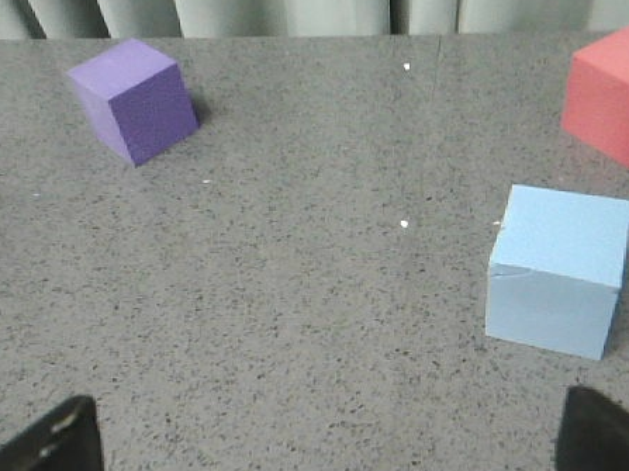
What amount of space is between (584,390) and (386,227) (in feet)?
1.093

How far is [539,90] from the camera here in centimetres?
52.4

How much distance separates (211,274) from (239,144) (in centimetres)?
13.2

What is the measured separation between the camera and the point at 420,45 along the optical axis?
589 millimetres

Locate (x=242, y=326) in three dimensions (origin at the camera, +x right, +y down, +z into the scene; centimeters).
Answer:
(-4.2, 5.3, 40.2)

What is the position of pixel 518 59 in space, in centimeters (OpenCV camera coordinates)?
(16.3, -14.0, 55.6)

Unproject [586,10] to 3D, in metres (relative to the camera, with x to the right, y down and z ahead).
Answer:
(0.234, -0.193, 0.601)

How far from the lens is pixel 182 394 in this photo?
37.5 cm

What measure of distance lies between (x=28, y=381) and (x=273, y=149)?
230 mm

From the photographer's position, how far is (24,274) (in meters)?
0.454

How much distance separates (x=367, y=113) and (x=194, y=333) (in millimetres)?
228

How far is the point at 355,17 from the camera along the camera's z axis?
0.610 m

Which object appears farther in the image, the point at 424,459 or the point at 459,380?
the point at 459,380

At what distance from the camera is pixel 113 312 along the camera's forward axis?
42.2 centimetres

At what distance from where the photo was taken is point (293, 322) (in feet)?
1.309

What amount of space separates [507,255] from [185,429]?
0.612ft

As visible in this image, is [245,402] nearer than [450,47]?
Yes

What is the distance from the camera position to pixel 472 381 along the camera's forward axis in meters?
0.357

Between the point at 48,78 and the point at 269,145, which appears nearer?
the point at 269,145

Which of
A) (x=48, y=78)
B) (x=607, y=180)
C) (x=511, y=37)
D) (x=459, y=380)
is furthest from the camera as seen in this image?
(x=48, y=78)

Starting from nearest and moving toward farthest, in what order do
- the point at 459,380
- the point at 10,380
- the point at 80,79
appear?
the point at 459,380, the point at 10,380, the point at 80,79

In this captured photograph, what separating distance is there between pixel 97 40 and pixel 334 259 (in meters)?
0.376

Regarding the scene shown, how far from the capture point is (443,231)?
0.435 metres
